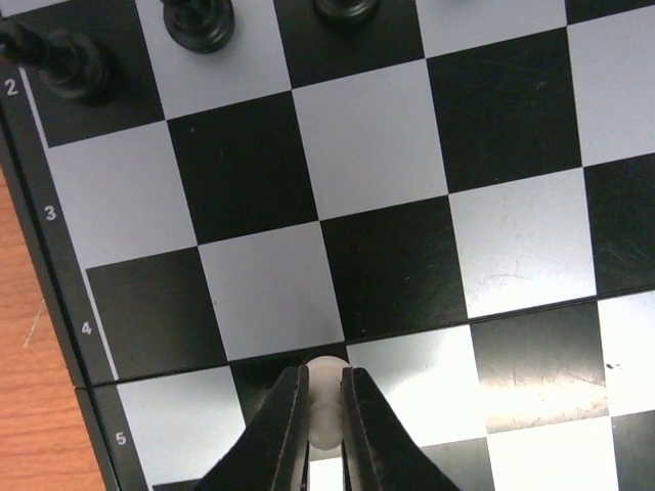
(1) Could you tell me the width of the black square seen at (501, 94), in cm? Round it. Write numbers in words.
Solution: three centimetres
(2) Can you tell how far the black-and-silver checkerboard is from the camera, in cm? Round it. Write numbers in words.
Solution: ten centimetres
